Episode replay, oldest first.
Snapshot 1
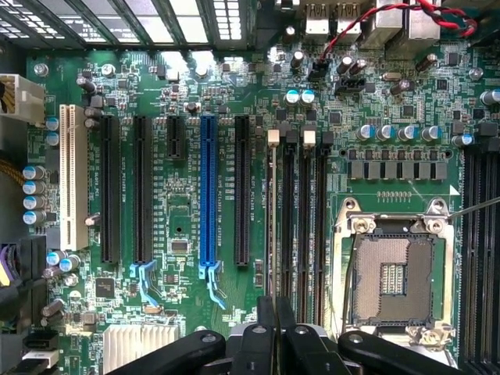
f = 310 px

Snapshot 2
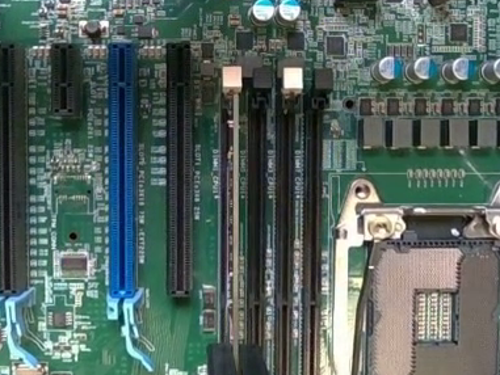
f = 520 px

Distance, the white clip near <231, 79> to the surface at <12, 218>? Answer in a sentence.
In the real scene, the white clip near <231, 79> and the surface at <12, 218> are separated by 9.4 centimeters, point to point.
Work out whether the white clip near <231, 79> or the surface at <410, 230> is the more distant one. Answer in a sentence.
Comparing the surface at <410, 230> and the white clip near <231, 79>, the more distant object is the surface at <410, 230>.
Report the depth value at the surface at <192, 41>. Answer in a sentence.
From the lens, the surface at <192, 41> is about 18.8 centimeters away.
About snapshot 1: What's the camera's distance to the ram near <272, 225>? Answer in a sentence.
The distance between the lens and the ram near <272, 225> is 18.7 centimeters.
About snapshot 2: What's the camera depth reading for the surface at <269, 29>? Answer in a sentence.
The surface at <269, 29> appears at a camera distance of 19.1 centimeters.
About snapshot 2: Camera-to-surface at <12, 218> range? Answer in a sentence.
The camera is separated from the surface at <12, 218> by 18.1 centimeters.
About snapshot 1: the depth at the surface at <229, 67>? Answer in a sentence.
The surface at <229, 67> lies at roughly 19.2 centimeters from the camera.
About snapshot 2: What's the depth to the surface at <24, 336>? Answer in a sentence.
The z-distance from the camera to the surface at <24, 336> is 18.8 centimeters.
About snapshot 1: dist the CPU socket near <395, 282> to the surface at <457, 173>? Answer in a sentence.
The direct distance between the CPU socket near <395, 282> and the surface at <457, 173> works out to 7.9 centimeters.
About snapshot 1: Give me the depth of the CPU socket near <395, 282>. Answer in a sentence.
The camera is separated from the CPU socket near <395, 282> by 19.3 centimeters.
